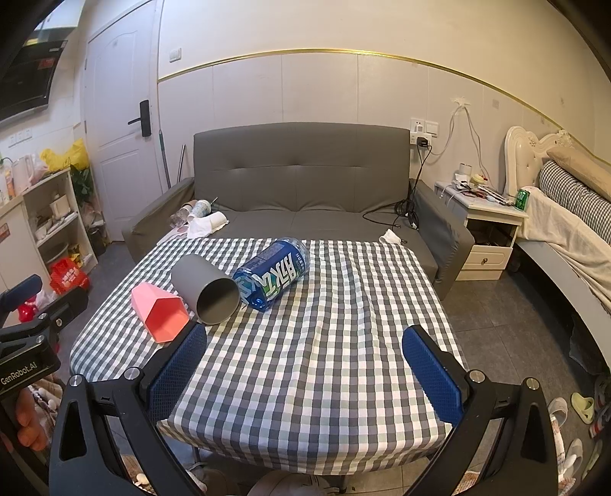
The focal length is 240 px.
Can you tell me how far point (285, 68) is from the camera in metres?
0.95

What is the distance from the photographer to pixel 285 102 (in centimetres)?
105.4

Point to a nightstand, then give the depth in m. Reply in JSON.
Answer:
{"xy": [488, 225], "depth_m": 1.139}

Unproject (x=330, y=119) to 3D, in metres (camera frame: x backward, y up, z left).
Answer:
(-1.091, 0.724, -0.131)

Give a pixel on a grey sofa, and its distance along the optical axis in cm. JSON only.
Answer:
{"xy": [298, 183], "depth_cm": 115.0}

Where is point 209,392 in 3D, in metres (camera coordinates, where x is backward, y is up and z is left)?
(-0.214, -0.151, 0.106)

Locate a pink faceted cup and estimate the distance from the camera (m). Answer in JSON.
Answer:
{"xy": [160, 311], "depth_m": 0.252}

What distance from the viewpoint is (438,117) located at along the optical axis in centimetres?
99.6

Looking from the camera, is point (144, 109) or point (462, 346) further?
point (144, 109)

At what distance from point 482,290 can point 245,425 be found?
1388 mm

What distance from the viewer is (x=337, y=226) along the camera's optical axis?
1023mm

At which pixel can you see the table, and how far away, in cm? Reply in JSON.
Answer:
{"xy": [343, 305], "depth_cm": 33.8}

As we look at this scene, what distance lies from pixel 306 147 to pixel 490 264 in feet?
3.99

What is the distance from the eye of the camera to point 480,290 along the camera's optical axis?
3.493ft

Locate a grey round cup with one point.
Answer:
(206,289)

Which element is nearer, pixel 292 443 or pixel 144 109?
pixel 292 443

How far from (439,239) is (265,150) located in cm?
91.4

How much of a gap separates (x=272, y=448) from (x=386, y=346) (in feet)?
0.59

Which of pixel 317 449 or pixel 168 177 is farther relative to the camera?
pixel 168 177

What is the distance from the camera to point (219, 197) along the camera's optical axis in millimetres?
1206

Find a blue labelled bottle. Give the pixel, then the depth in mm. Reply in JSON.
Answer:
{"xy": [273, 276], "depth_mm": 310}

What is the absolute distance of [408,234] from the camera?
0.96 m

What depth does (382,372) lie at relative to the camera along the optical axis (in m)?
0.24
